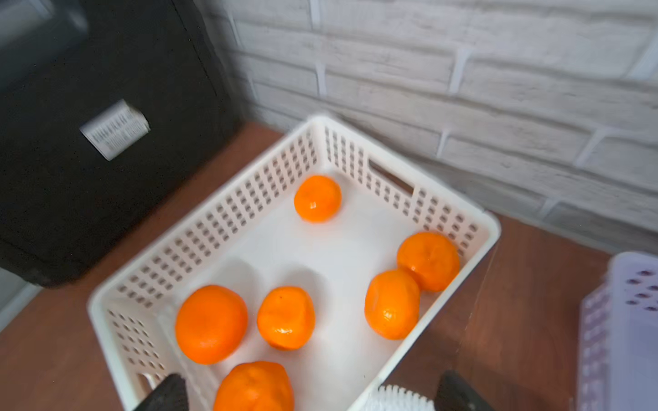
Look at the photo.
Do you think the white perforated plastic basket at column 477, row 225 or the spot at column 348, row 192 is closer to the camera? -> the white perforated plastic basket at column 477, row 225
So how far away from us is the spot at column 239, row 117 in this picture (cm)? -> ~51.1 centimetres
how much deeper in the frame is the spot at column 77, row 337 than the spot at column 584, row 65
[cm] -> ~9.1 centimetres
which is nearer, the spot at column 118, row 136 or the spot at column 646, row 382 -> the spot at column 646, row 382
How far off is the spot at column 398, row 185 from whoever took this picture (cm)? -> ~39.4 centimetres
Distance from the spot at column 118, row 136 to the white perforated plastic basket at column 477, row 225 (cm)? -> ~42.0 centimetres
